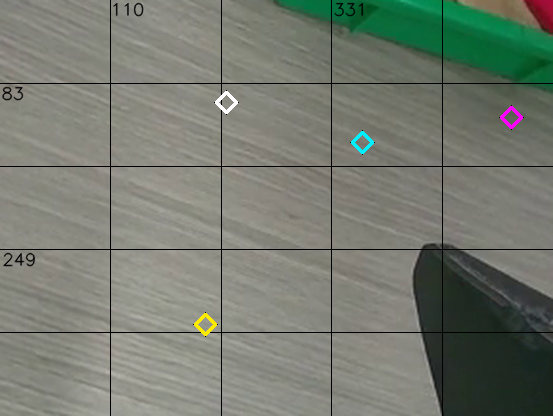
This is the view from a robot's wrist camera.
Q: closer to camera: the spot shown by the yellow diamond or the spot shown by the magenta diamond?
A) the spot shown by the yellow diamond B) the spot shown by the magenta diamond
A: A
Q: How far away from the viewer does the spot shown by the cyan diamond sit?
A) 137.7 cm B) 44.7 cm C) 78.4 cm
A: B
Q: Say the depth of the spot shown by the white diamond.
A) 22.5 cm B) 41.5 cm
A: B
